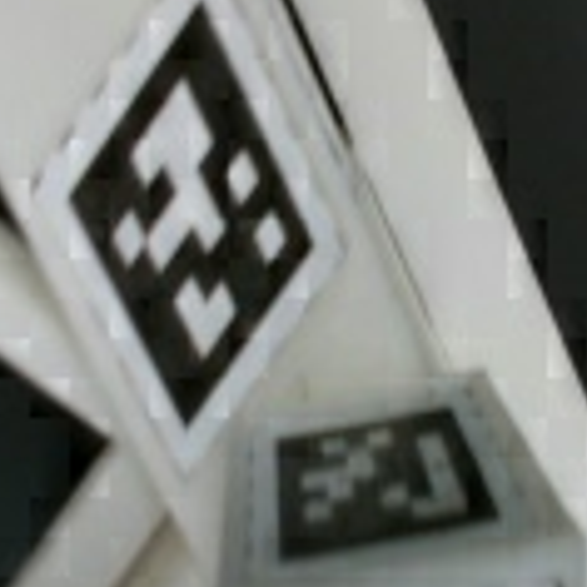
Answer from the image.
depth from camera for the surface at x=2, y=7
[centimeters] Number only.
8.8

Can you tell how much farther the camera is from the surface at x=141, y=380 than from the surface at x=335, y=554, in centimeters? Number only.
2.8

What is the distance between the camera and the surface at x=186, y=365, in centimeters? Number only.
9.3

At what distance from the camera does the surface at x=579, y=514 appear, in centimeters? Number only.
16.8

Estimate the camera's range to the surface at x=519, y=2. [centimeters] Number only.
18.2

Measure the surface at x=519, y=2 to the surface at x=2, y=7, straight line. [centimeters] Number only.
12.8

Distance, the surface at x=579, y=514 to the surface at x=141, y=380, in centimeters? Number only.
11.2

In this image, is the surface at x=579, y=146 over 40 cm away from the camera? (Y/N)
N

